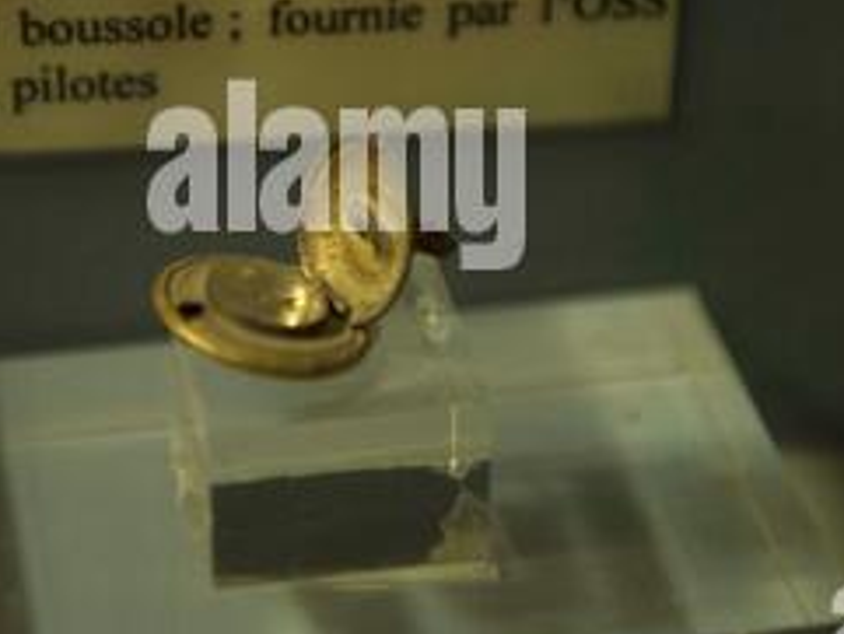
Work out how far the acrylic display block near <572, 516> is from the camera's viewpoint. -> 38 centimetres
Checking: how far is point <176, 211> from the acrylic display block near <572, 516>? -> 5 centimetres
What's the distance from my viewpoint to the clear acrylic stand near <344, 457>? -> 37 centimetres
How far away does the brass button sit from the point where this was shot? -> 37 centimetres
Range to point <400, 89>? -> 39 centimetres
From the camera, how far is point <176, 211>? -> 40 centimetres
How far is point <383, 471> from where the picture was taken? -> 37 centimetres
